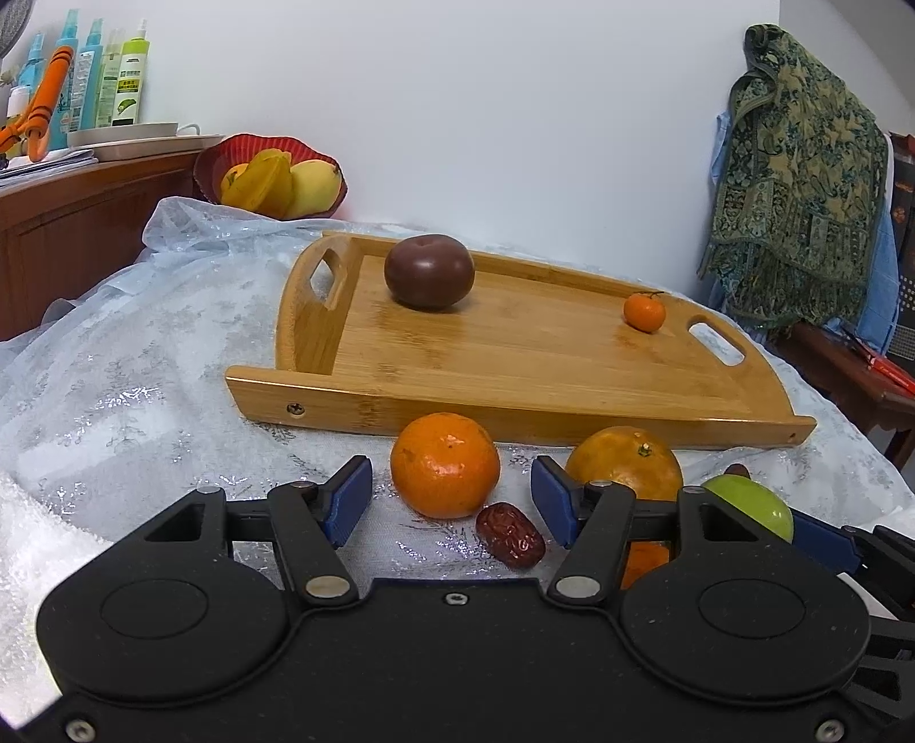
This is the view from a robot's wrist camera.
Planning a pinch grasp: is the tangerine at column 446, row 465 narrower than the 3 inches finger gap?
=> yes
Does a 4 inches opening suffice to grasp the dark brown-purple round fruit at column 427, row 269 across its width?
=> yes
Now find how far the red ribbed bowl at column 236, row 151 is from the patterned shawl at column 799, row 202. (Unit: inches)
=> 41 inches
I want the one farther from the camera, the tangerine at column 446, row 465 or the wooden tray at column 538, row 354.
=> the wooden tray
